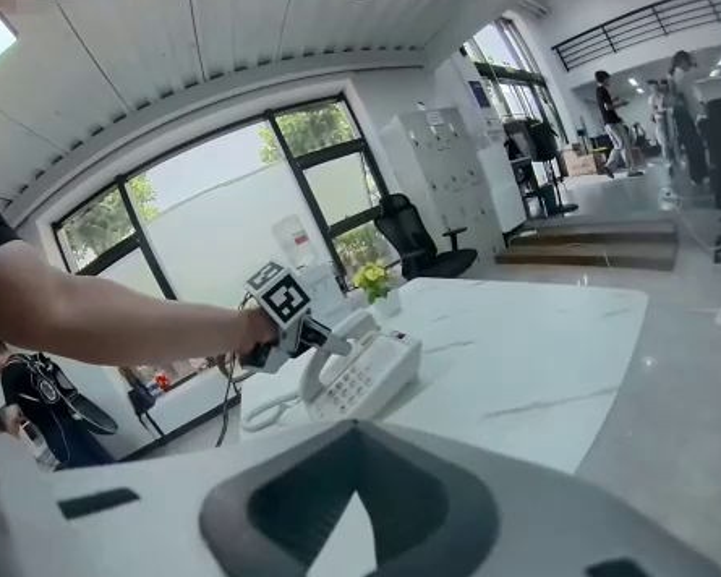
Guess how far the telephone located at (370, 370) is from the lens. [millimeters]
Roughly 376 millimeters.

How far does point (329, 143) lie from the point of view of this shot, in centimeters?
About 261.2 centimeters from the camera.

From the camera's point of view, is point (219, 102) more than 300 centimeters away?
No.

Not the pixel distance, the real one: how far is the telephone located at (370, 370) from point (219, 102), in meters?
My estimate is 2.756 meters.

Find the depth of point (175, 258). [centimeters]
Point (175, 258) sits about 208.4 centimeters away.

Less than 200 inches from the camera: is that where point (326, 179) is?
Yes.

